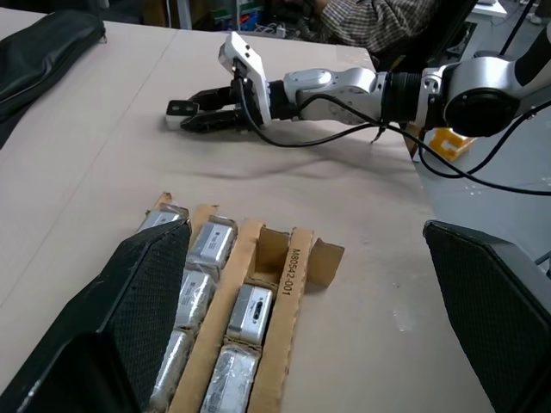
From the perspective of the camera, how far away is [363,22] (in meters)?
0.892

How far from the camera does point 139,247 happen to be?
7.4 cm

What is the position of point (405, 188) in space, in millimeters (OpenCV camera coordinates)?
(155, -23, 403)

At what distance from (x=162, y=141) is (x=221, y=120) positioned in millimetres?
79

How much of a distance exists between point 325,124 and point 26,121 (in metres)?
0.388

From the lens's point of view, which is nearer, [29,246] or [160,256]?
[160,256]

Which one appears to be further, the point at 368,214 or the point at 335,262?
the point at 368,214

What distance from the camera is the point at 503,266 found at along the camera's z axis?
69mm

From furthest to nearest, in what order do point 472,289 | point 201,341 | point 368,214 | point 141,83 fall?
point 141,83, point 368,214, point 201,341, point 472,289

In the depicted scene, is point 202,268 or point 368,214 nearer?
point 202,268

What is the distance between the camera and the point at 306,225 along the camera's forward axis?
33.5 cm

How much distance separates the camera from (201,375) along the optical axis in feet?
0.658

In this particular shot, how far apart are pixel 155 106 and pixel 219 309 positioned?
34.7 cm

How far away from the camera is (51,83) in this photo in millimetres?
469

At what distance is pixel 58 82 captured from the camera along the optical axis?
489 mm

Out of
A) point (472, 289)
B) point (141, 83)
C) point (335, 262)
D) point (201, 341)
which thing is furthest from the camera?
point (141, 83)

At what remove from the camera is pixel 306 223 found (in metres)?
0.338

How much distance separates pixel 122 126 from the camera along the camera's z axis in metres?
0.438

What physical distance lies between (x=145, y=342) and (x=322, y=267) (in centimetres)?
22.1

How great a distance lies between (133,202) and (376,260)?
0.245 meters

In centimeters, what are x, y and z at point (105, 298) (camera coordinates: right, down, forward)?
(-3.1, 1.6, 6.1)

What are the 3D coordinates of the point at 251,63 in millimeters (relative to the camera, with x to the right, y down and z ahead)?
(-26, -159, 373)

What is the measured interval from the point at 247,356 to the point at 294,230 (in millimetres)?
108
